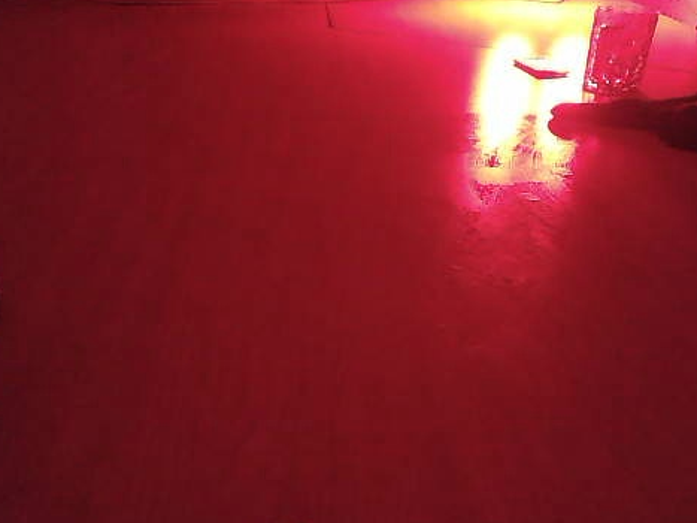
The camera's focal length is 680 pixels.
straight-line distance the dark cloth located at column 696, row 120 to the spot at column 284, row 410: 568 millimeters
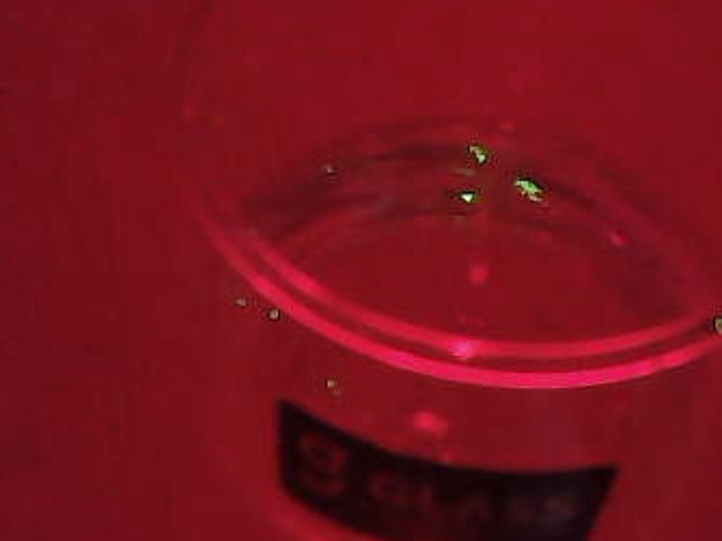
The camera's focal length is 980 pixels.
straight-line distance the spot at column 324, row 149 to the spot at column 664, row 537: 191 millimeters
